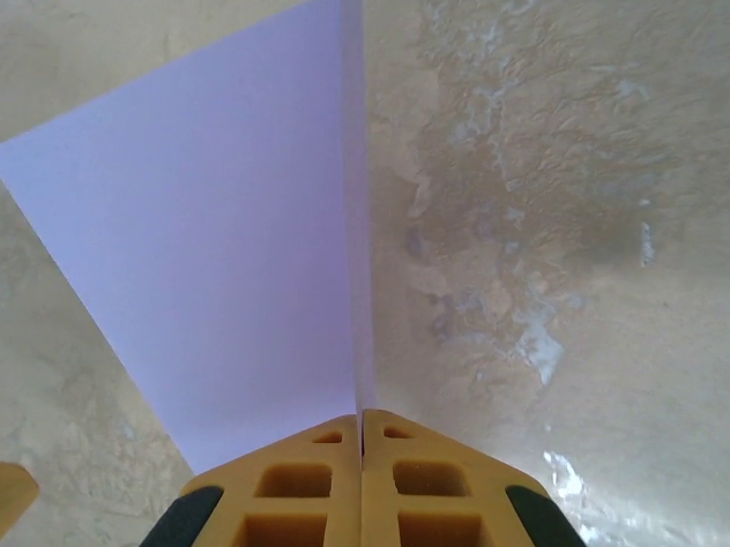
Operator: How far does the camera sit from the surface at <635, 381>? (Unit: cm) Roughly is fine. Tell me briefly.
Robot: 14 centimetres or so.
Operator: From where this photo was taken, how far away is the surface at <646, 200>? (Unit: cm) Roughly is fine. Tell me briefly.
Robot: The camera is 13 centimetres from the surface at <646, 200>.
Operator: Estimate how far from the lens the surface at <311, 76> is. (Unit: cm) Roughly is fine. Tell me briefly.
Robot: I'd say 12 centimetres.
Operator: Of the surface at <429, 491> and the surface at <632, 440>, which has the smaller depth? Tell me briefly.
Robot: The surface at <429, 491> is the nearer one.
